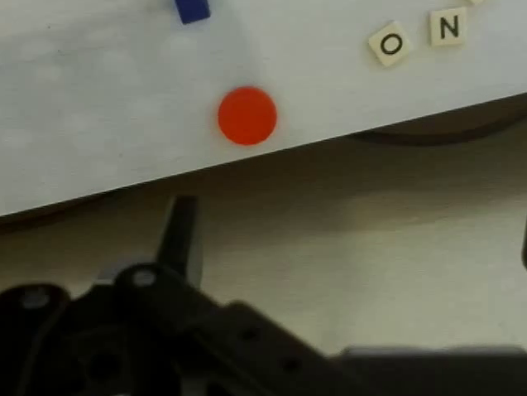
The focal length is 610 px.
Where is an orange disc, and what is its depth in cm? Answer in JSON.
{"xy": [247, 116], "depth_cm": 32.7}
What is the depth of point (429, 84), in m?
0.33
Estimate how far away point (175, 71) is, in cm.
32.4
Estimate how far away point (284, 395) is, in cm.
7.9
